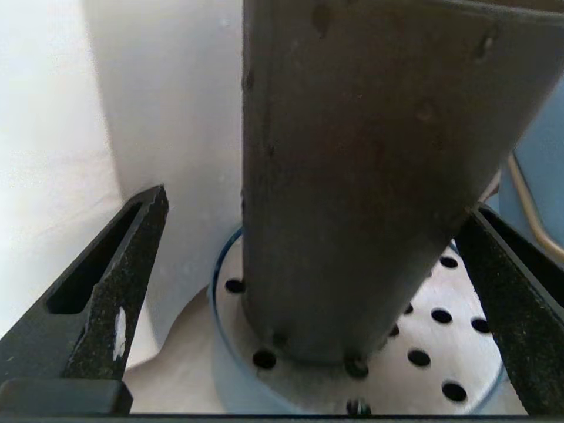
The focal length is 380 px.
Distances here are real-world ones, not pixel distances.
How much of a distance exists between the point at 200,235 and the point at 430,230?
10.6 cm

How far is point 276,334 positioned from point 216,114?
0.088 meters

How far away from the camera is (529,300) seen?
0.082 metres

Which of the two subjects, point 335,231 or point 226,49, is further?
point 226,49

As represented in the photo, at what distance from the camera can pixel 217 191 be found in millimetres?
174

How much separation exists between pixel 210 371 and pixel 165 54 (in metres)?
0.146

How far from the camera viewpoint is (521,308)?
8.5 centimetres

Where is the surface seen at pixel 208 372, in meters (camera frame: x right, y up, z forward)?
(-0.036, -0.080, 0.188)

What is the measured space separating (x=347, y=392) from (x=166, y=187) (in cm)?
9.9

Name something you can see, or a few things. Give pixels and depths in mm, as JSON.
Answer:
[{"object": "cup", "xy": [367, 175], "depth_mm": 86}, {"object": "tray", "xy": [443, 329], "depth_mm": 158}]

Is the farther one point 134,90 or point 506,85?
point 134,90

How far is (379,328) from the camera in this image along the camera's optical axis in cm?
13.3

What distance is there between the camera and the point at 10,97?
0.294 feet

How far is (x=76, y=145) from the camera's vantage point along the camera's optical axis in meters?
0.102

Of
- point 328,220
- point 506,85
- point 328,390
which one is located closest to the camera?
point 506,85

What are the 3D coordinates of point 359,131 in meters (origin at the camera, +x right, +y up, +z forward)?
(0.016, 0.016, 0.079)

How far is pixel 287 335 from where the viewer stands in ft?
0.458

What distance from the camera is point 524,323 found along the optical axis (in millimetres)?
84
